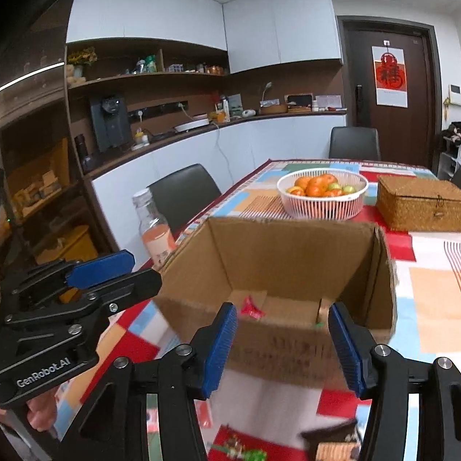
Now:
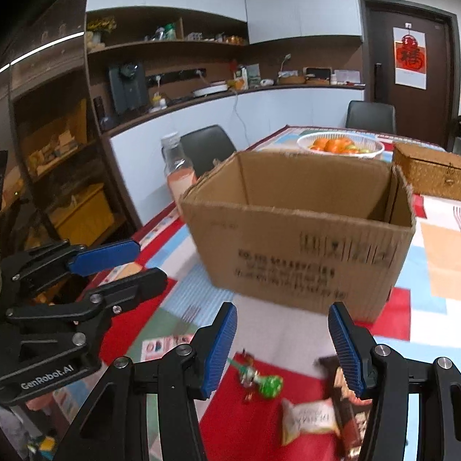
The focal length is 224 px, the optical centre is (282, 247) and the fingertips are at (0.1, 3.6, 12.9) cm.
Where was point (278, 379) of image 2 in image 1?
[262, 454]
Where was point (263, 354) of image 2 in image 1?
[247, 429]
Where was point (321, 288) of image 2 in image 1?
[298, 373]
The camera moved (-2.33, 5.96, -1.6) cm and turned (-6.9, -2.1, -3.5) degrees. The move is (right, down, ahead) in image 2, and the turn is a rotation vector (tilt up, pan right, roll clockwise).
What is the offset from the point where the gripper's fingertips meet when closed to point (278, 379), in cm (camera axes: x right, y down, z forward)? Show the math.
In image 1: (262, 454)
Lens distortion: too large to triangulate
Depth ≈ 19.8 cm
Right of the camera ≈ -0.3 cm
Down from the camera ≈ 13.4 cm
From the fingertips = (right, down, depth) - fingertips = (-0.3, 13.4, 19.8) - (0.1, 3.6, 12.9) = (-0.4, 9.8, 6.9) cm
Would closing now pinch that exact spot? no
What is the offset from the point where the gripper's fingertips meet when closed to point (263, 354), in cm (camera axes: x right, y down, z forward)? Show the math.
In image 1: (247, 429)
Lens distortion: too large to triangulate
Depth ≈ 23.5 cm
Right of the camera ≈ -2.1 cm
Down from the camera ≈ 12.3 cm
From the fingertips = (right, down, depth) - fingertips = (-2.1, 12.3, 23.5) - (0.1, 3.6, 12.9) = (-2.2, 8.7, 10.6) cm
Would closing now pinch that exact spot? no
